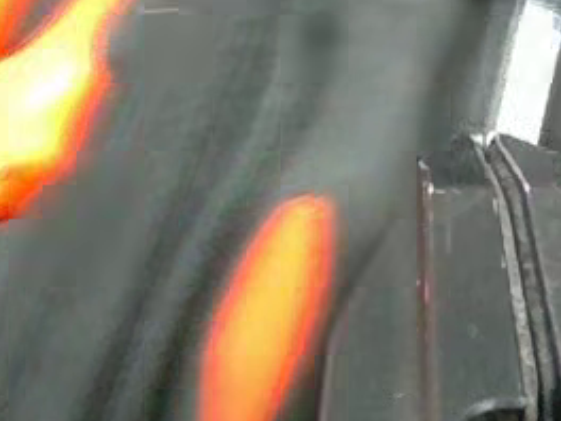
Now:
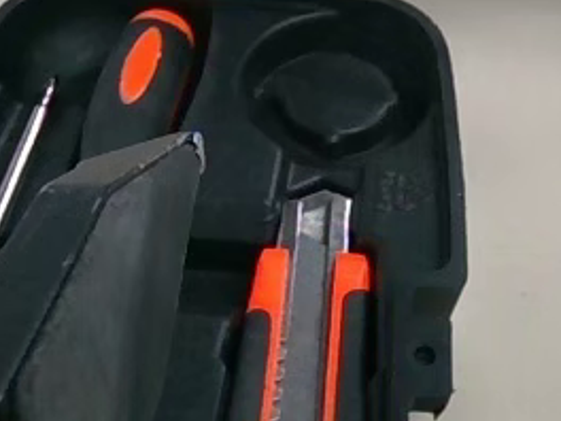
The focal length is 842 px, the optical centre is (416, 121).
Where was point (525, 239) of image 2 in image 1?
out of view
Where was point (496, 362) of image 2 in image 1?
out of view
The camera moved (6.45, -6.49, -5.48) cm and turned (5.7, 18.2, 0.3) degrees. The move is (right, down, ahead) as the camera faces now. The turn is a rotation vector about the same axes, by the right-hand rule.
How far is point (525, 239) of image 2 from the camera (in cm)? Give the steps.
Same point in image 1: out of view, so can't triangulate
Estimated depth ≈ 23.6 cm
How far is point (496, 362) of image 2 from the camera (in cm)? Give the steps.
Same point in image 1: out of view, so can't triangulate
Estimated depth ≈ 21.1 cm
